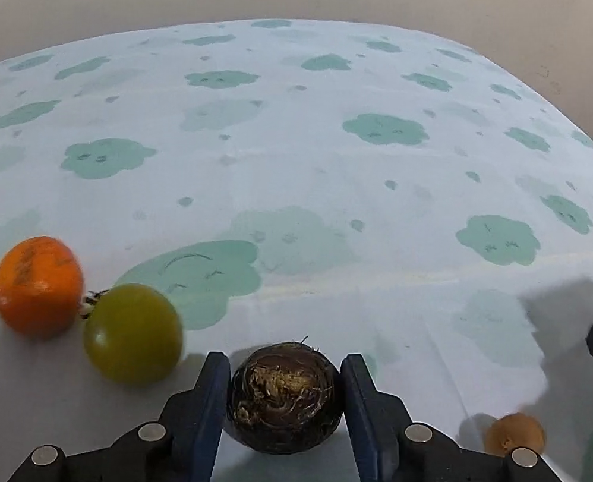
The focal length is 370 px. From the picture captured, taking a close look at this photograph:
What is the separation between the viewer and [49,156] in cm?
20.7

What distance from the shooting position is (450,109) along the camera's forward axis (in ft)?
1.063

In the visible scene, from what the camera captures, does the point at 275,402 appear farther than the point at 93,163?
No

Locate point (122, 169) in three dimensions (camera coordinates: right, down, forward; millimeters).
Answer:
(-105, -45, 201)

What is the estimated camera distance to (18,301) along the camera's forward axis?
105 mm

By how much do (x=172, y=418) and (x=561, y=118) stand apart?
594 mm

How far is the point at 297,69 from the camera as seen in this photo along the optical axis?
33.5cm

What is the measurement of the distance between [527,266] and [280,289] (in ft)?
0.492

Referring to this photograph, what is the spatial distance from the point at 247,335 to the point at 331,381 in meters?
0.045

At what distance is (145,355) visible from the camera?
0.104m

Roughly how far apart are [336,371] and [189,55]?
0.356 m

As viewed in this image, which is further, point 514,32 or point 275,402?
point 514,32

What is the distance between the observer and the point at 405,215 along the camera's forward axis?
201mm

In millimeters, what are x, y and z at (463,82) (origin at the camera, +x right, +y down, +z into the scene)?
(212, -205, 401)

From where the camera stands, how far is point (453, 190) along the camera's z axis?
22.7cm

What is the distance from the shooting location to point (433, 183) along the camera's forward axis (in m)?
0.227

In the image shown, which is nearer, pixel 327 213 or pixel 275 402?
pixel 275 402

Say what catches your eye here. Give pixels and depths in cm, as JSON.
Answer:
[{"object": "small brown fruit", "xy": [517, 434], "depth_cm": 10.1}, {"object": "cloud-print tablecloth", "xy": [282, 151], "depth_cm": 22.8}, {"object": "green fruit", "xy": [133, 333], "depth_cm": 10.3}]
